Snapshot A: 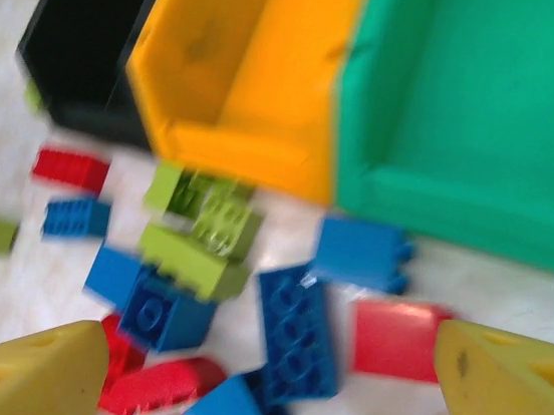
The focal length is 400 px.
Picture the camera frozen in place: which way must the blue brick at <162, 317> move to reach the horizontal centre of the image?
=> right
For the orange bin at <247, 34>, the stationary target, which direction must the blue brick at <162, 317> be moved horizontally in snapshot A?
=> right
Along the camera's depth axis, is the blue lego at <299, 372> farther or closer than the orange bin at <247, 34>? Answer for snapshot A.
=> closer
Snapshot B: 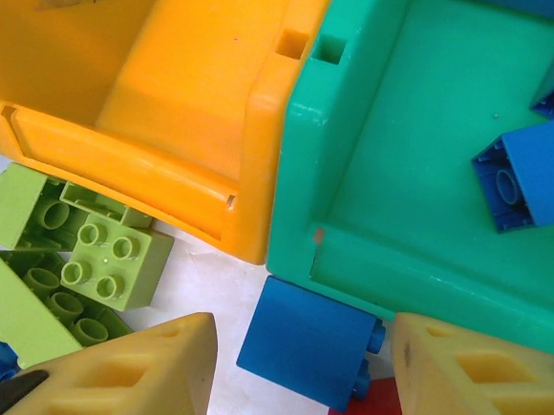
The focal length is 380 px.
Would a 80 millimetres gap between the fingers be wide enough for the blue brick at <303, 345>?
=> Yes
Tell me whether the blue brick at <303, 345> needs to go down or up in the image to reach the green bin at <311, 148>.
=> up
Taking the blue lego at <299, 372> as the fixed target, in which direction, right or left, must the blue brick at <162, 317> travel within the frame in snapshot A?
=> right
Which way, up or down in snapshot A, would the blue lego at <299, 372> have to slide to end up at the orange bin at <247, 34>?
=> up
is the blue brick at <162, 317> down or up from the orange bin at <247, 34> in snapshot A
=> down
